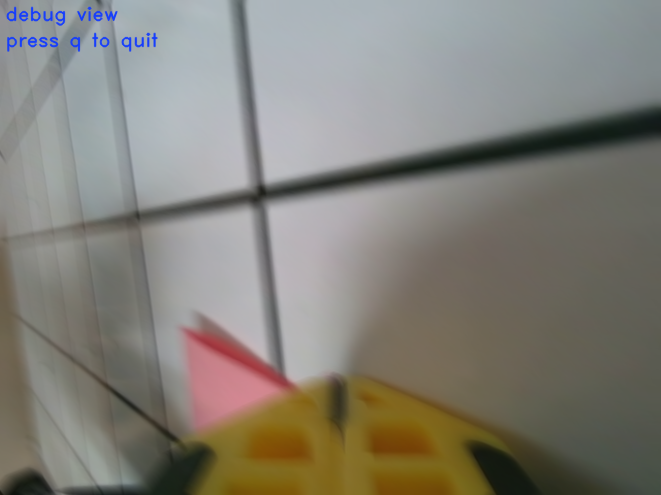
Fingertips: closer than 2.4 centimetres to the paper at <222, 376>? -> Nope
